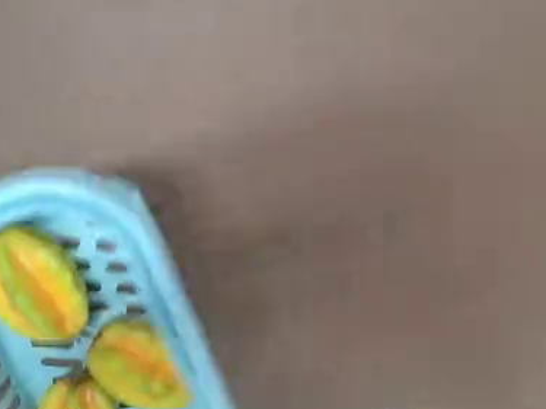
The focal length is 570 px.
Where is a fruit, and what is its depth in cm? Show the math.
Location: (31, 281)
Opposite edges: (1, 318), (66, 253)
Size in the image = √((66 - 1)² + (318 - 253)²) = 92 px
Physical size ≈ 7.0 cm
Distance from the camera = focal length · physical size / size in the image = 570 · 7.0 / 92 = 43.4 cm
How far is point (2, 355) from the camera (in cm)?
49.2
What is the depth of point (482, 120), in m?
0.479
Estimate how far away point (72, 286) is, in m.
0.438
